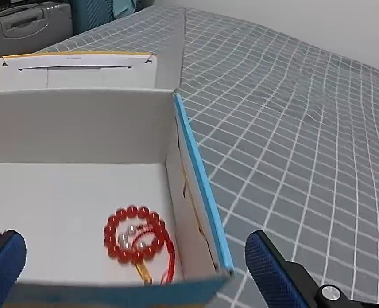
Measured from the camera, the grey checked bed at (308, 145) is 53 centimeters away.
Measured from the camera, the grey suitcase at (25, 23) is 71 centimeters away.
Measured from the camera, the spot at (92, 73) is 50 centimeters away.
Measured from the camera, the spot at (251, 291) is 26 centimeters away.
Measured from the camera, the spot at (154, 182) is 36 centimeters away.
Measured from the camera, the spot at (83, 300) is 16 centimeters away.
